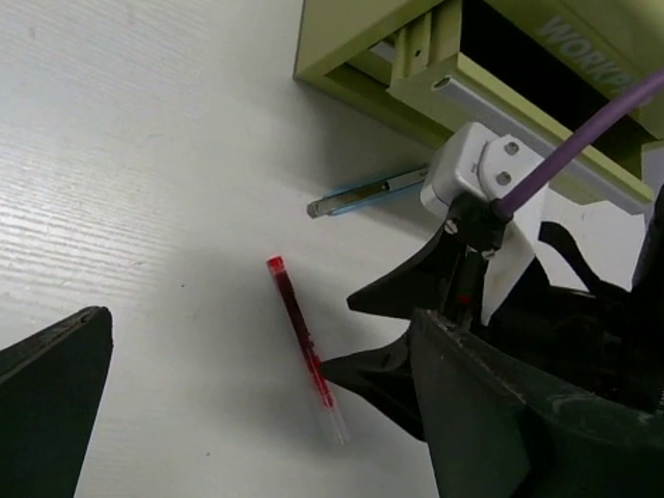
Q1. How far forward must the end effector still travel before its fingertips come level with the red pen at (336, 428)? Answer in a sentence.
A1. The forward distance from the fingertips along the tool axis to the red pen is 7.5cm.

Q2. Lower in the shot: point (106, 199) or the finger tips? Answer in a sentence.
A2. In the shot, the finger tips appear lower than point (106, 199).

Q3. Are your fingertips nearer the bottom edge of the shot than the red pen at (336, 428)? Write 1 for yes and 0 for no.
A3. 0.

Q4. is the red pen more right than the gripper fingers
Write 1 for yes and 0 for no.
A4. 1

